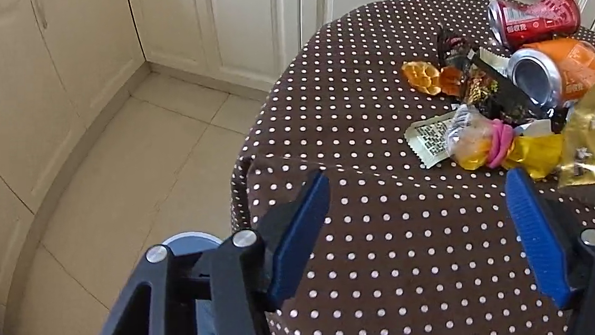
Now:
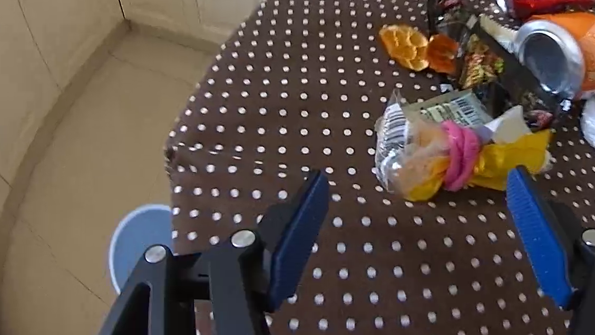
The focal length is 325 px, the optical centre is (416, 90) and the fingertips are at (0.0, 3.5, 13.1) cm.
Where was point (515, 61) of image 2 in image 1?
[509, 82]
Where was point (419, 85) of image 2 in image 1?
[434, 105]
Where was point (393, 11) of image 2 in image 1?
[410, 50]
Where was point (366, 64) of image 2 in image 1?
[393, 92]
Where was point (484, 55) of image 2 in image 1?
[481, 79]
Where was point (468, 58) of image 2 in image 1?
[470, 82]
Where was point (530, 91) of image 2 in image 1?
[521, 104]
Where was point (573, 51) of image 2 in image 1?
[552, 71]
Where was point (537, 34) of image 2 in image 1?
[525, 60]
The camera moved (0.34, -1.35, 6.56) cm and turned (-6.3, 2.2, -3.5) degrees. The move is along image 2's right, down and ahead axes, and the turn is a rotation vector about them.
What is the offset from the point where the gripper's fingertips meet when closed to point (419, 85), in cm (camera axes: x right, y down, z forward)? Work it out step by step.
In image 1: (434, 105)
Lens distortion: small
Corrected for the turn = (434, 105) rotated by (6.3, -2.2, 3.5) degrees = (422, 70)
Parallax in y = 70 - 85 = -15 px
Pixels from centre = 70 - 90 = -20 px
Depth = (focal length * move down - pixels from centre * move ahead) / parallax = (325 * (-1.35) - (-20) * 6.56) / (-15) = (-438.75 - (-131.2)) / (-15) = -307.55 / (-15) = 20.5 cm
Right of the camera = (x - centre x) * depth / focal length = (419 - 416) * 20.5 / 325 = 0.2 cm
Down from the camera = (y - centre y) * depth / focal length = (85 - 90) * 20.5 / 325 = -0.3 cm
Offset = (right, down, depth) - fingertips = (0.2, -0.3, 20.5) - (0.0, 3.5, 13.1) = (0.2, -3.8, 7.4) cm
Would the fingertips close on that exact spot? no
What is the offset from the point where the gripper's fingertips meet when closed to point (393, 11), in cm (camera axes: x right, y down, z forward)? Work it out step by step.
In image 1: (410, 50)
Lens distortion: small
Corrected for the turn = (410, 50) rotated by (6.3, -2.2, 3.5) degrees = (401, 12)
Parallax in x = 401 - 393 = 8 px, too small to triangulate
Depth ≈ 26.2 cm
Right of the camera = (x - centre x) * depth / focal length = (393 - 416) * 26.2 / 325 = -1.9 cm
Down from the camera = (y - centre y) * depth / focal length = (11 - 90) * 26.2 / 325 = -6.4 cm
Offset = (right, down, depth) - fingertips = (-1.9, -6.4, 26.2) - (0.0, 3.5, 13.1) = (-1.9, -9.9, 13.1) cm
Would the fingertips close on that exact spot? no
